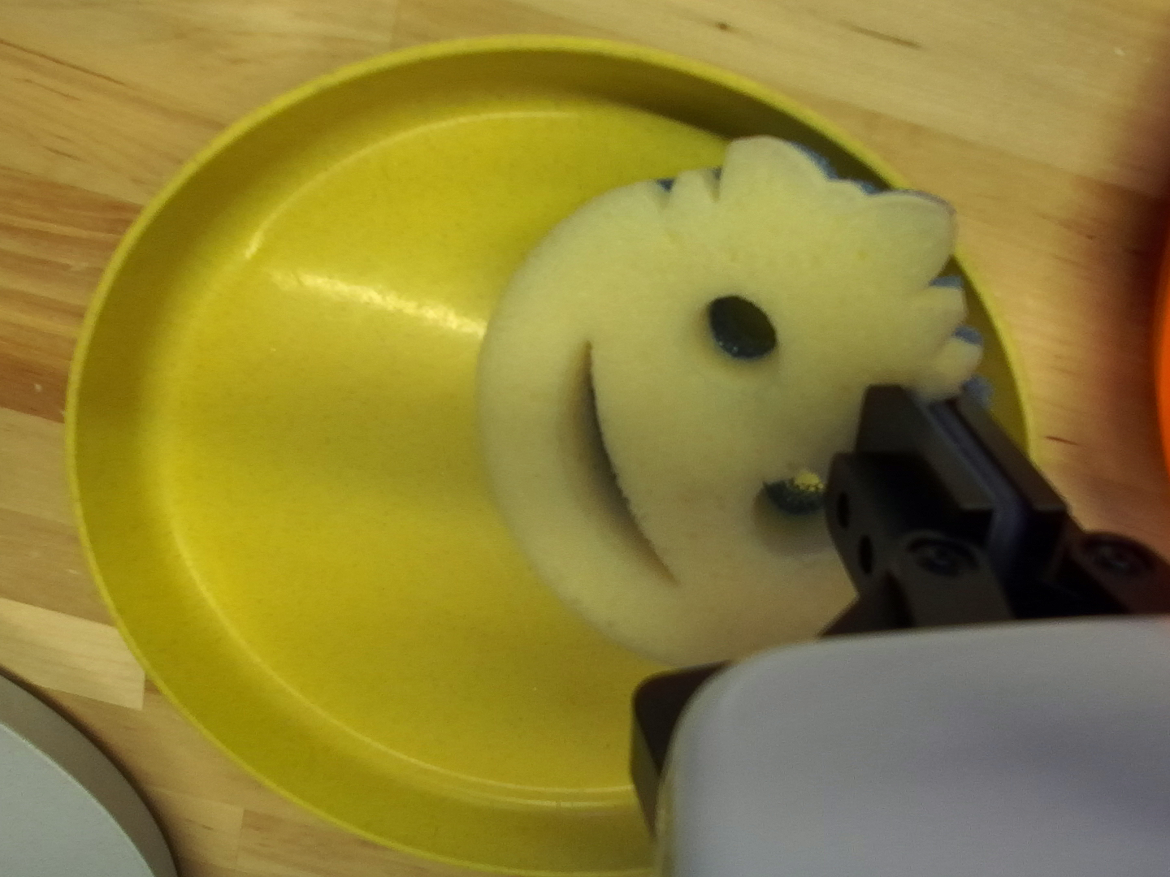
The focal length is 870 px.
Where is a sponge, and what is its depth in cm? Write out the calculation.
Pixel: (691, 391)
Opposite edges: (585, 619), (827, 167)
Size in the image = √((827 - 585)² + (619 - 167)²) = 513 px
Actual size ≈ 10.2 cm
Distance = focal length × actual size / size in the image = 870 × 10.2 / 513 = 17.3 cm
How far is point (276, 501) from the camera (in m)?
0.251
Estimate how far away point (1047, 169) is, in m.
0.202
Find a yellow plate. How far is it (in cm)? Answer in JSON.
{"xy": [309, 472], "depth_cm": 24.6}
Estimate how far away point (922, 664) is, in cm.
7.7
